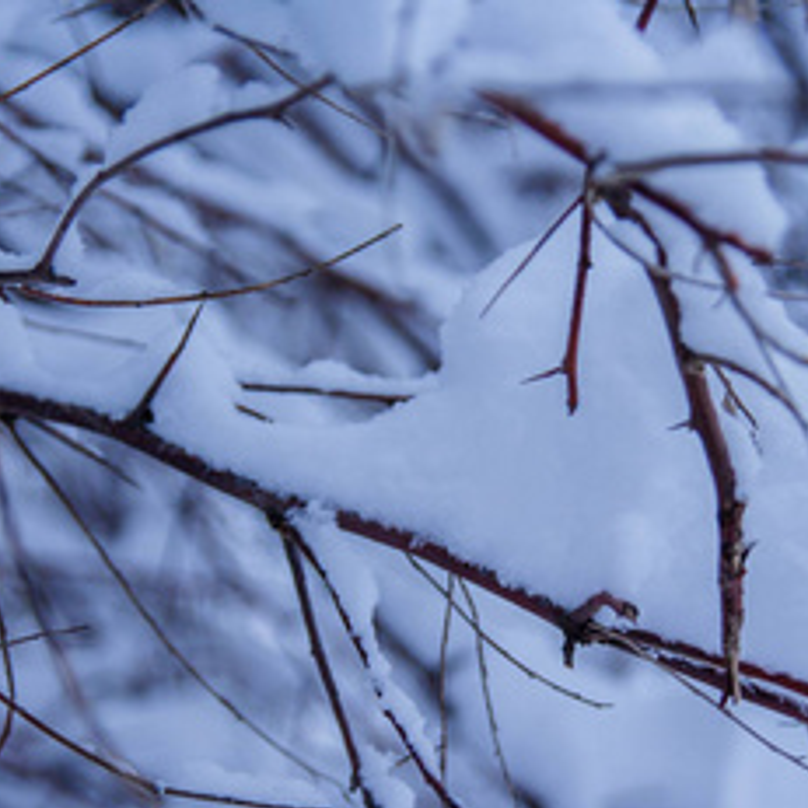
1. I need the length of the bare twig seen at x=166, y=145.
3.1 inches
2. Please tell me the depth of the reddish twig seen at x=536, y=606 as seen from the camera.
12.9 inches
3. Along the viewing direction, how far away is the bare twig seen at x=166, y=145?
11.8 inches
